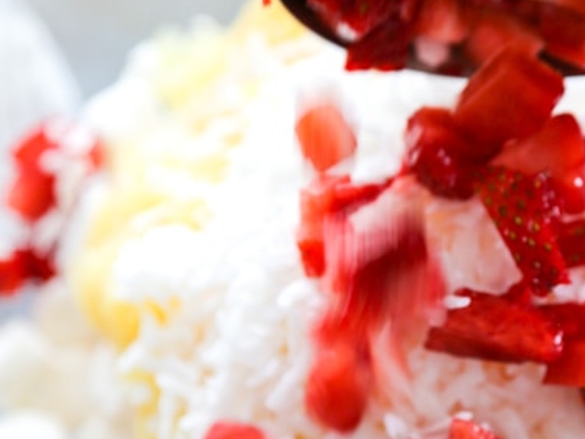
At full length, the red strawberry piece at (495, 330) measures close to 1.5cm.
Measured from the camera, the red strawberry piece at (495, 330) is 24.2cm away.
